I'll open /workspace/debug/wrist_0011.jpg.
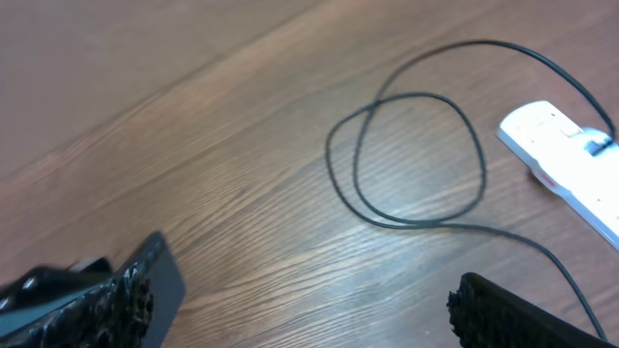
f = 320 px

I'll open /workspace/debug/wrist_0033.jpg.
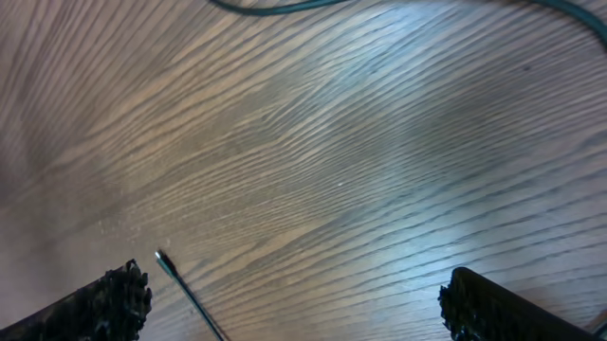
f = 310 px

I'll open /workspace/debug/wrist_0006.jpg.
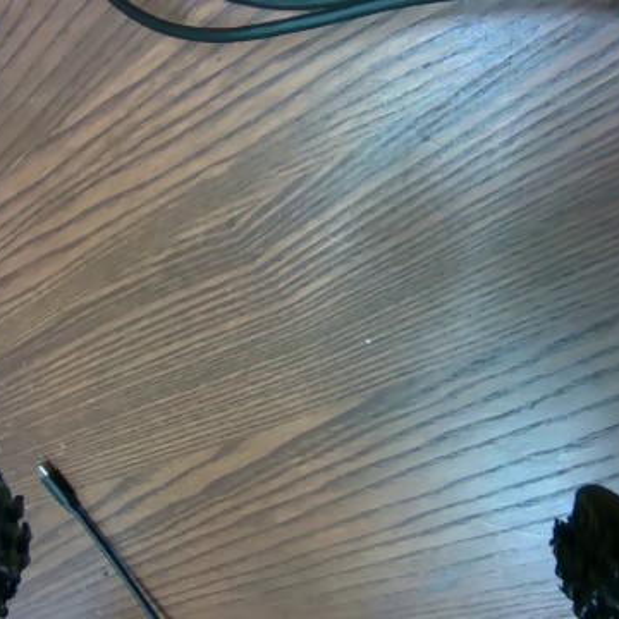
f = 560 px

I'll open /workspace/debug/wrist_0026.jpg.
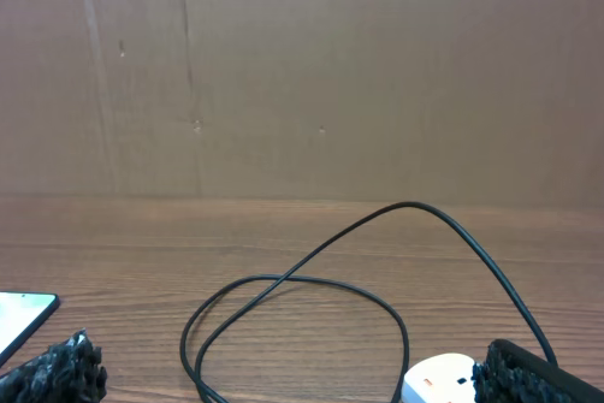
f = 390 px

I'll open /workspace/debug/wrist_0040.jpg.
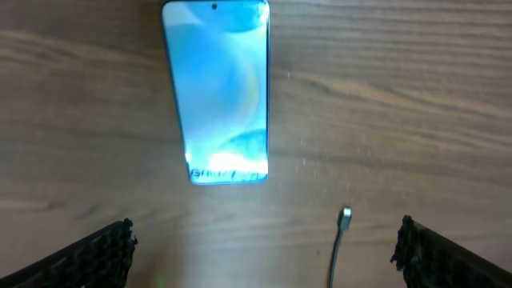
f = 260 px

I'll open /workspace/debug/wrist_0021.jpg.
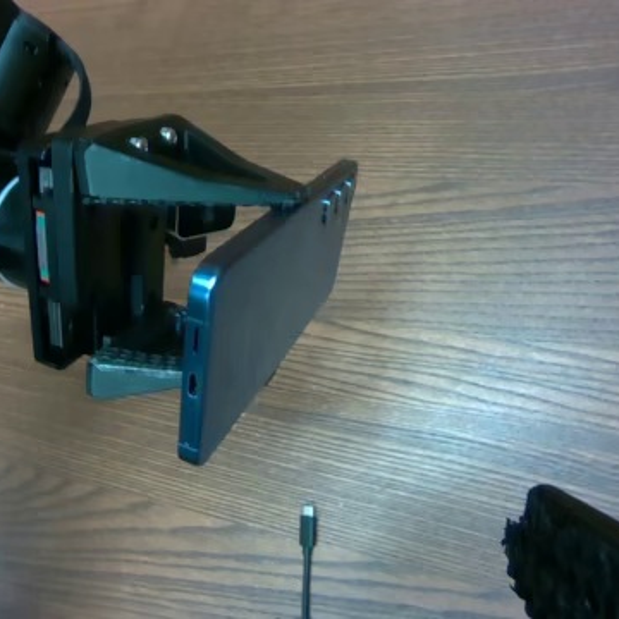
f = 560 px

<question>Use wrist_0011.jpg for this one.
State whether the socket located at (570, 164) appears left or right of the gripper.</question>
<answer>right</answer>
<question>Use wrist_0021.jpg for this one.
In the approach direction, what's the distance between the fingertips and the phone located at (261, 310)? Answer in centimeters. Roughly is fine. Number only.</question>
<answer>11</answer>
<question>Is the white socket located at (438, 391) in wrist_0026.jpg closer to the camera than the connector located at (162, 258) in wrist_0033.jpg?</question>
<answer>yes</answer>
